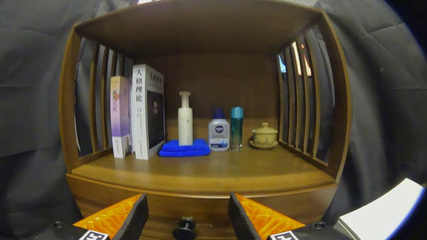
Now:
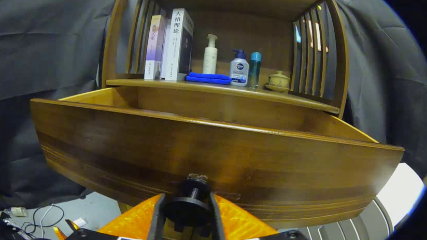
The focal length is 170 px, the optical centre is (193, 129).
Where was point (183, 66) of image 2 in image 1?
[155, 136]
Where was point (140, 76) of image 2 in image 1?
[109, 152]
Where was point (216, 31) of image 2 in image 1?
[189, 83]
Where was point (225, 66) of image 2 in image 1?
[203, 124]
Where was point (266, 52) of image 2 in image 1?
[248, 99]
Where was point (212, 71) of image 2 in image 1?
[189, 137]
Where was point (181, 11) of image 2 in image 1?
[142, 68]
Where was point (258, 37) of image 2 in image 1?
[238, 80]
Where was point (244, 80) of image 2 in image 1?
[226, 144]
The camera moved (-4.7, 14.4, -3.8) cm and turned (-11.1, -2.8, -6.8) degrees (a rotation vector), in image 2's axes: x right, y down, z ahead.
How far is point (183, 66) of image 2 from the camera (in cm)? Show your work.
Match in image 1: (155, 136)
Lens distortion: too large to triangulate
Depth ≈ 48.1 cm
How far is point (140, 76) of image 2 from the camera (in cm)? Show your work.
Match in image 1: (109, 152)
Lens distortion: too large to triangulate
Depth ≈ 48.0 cm
